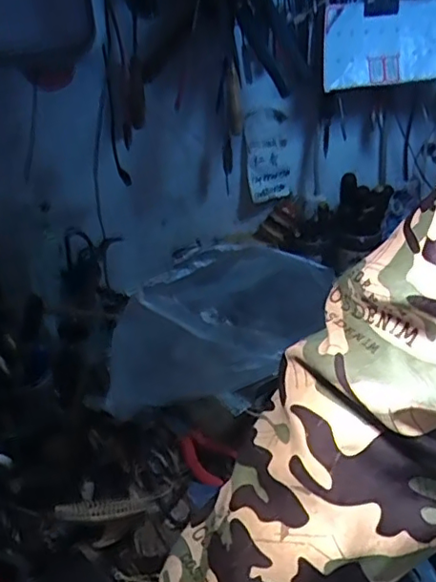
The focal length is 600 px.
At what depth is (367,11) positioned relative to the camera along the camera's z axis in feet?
2.913

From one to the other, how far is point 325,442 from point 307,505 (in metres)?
0.039

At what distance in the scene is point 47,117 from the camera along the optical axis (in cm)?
85.2

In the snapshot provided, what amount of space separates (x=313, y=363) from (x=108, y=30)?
577 millimetres

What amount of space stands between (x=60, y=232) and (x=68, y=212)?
0.104 feet

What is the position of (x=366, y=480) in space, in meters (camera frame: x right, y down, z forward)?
(0.087, 0.111, 0.350)

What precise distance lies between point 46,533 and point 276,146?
672 millimetres

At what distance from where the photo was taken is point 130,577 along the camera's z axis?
0.572m

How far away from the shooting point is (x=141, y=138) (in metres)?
0.900

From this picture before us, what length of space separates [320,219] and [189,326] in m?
0.523

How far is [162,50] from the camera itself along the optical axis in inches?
34.11

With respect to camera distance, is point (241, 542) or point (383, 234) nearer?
point (241, 542)

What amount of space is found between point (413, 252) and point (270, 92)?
2.153 feet

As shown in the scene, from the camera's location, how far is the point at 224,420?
27.30 inches

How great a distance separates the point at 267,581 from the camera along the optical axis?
0.349 meters

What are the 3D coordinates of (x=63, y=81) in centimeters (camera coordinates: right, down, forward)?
(-22.7, -30.7, 89.4)

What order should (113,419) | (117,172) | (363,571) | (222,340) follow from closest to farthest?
(363,571) → (222,340) → (113,419) → (117,172)

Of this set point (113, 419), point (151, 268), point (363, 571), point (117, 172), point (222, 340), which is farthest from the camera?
point (151, 268)

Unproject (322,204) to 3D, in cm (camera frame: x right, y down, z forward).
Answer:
(17.4, -14.3, 99.7)

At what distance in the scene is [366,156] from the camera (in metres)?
0.994

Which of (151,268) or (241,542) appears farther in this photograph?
(151,268)

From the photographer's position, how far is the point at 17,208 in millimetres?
757

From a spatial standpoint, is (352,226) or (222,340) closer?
(222,340)
